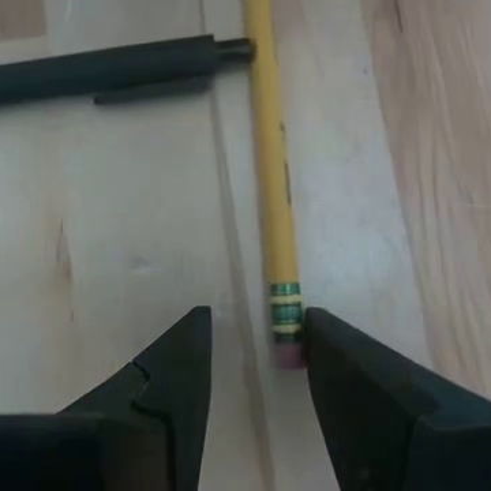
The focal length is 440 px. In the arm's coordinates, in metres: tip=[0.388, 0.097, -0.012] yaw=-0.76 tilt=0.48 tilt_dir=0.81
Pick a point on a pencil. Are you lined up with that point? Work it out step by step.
Pencil: pixel (280, 250)
Going straight down, the gripper lands at: (258, 322)
Offset right in the picture: about 0.005 m
Offset up in the picture: about 0.018 m
Picture right, in the arm's axes = (cos(yaw), sin(yaw)) = (cos(-0.76), sin(-0.76)) = (0.725, -0.689)
Picture up, in the arm's axes = (-sin(yaw), cos(yaw)) = (0.689, 0.725)
Move = offset right * picture right + offset up * picture up = 0.005 * (0.725, -0.689) + 0.018 * (0.689, 0.725) = (0.016, 0.010) m
Target = tip + move = (0.388, 0.097) + (0.016, 0.010) = (0.404, 0.107) m
Length of the move = sqrt(0.016^2 + 0.010^2) = 0.019 m
Lined up (within 0.02 m)? 0.019 < 0.02, so yes
